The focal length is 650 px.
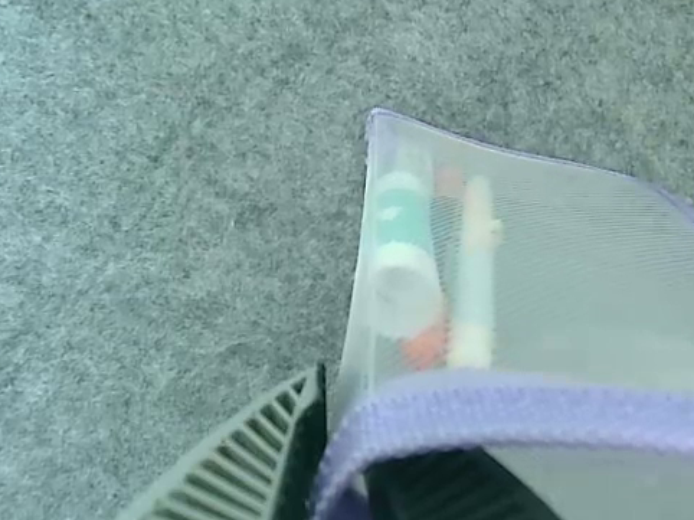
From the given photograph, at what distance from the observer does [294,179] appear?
10.71 inches

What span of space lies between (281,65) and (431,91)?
0.067 m

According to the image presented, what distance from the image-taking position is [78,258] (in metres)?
0.250

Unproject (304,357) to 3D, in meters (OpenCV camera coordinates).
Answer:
(-0.018, 0.041, 0.269)

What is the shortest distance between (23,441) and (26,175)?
97mm

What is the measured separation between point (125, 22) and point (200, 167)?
0.061 meters

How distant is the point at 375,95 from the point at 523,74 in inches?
2.91

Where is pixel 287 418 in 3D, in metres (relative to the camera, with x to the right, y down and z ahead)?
(-0.011, 0.028, 0.116)

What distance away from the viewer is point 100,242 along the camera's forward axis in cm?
25.2

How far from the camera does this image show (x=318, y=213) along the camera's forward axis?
0.274m

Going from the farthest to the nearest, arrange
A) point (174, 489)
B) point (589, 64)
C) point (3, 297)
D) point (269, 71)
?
point (589, 64)
point (269, 71)
point (3, 297)
point (174, 489)

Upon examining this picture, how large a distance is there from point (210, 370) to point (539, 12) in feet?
0.722

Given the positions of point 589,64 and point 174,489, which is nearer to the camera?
point 174,489

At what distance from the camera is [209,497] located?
0.095m

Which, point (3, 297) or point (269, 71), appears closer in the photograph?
point (3, 297)

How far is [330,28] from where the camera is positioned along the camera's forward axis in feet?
0.917

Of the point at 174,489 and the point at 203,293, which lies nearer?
the point at 174,489

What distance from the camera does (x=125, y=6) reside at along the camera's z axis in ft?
0.852

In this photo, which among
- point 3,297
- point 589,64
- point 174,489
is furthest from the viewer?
point 589,64

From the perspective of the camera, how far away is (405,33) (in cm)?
28.8

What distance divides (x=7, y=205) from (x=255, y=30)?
0.116 m

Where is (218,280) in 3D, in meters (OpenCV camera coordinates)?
(-0.051, 0.008, 0.262)

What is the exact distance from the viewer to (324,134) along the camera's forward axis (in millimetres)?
276
